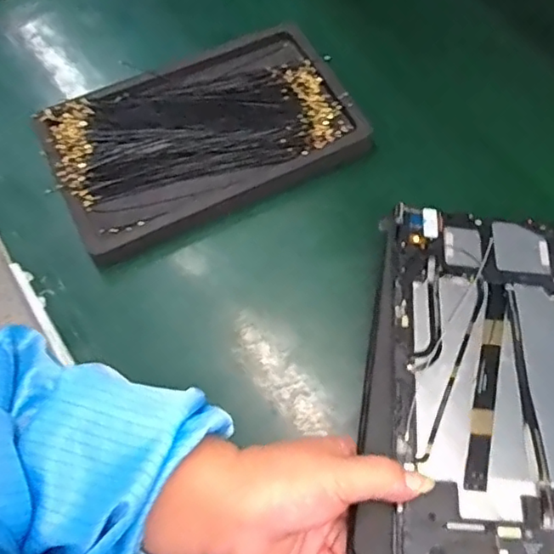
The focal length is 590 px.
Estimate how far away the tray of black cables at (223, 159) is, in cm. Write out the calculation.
Edge pixels: (61, 194), (335, 75)
True size ≈ 25.3 cm
Size in the image = √((335 - 61)² + (194 - 75)²) = 299 px
Depth = focal length · true size / size in the image = 590 · 25.3 / 299 = 49.9 cm
